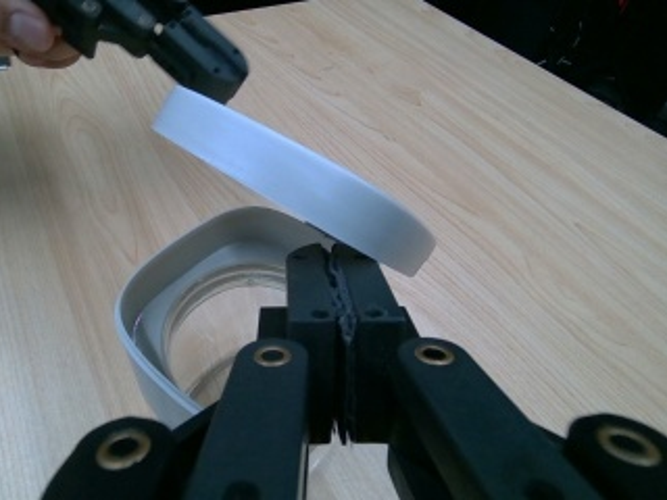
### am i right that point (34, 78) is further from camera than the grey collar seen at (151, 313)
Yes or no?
yes

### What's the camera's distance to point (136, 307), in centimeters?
14.2 cm

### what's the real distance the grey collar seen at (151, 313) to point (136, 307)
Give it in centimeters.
0.6 cm

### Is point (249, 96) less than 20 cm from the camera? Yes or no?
no

